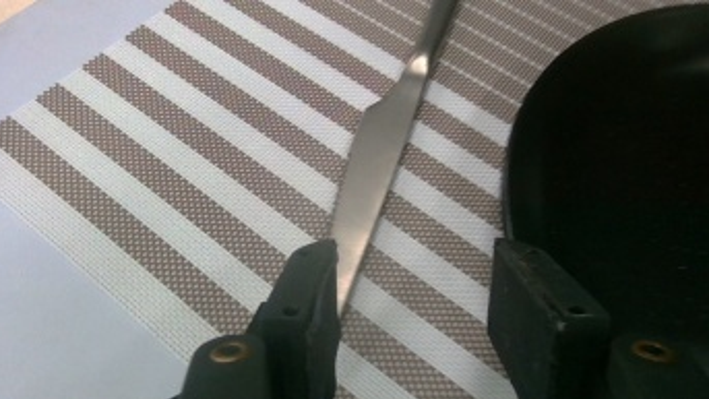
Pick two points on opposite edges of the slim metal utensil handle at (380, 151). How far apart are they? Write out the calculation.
Physical span: about 1.9 cm
Endpoints: (355, 142), (399, 158)
Span in pixels = sqrt((399 - 355)^2 + (158 - 142)^2) = 47 px
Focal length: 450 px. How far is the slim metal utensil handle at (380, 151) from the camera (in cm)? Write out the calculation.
Depth = focal length * physical span / span in pixels = 450 * 1.9 / 47 = 18.2 cm
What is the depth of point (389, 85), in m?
0.193
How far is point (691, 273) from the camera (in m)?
0.155
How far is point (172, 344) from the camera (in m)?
0.145
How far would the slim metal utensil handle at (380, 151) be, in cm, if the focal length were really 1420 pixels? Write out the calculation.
Depth = focal length * physical span / span in pixels = 1420 * 1.9 / 47 = 57.4 cm
